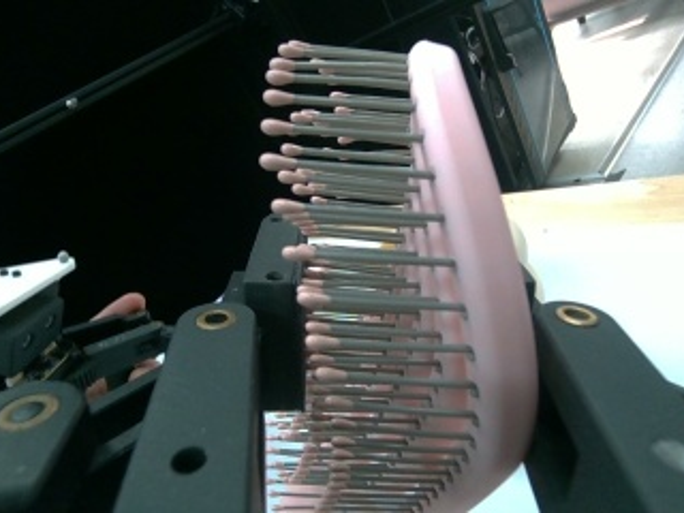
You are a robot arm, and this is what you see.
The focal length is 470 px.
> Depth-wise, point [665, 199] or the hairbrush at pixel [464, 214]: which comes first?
hairbrush at pixel [464, 214]
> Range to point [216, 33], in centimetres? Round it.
126
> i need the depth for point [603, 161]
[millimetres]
1779
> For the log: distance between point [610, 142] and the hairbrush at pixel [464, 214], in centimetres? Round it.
214
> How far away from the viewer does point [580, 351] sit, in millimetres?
66
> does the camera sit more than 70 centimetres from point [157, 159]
yes
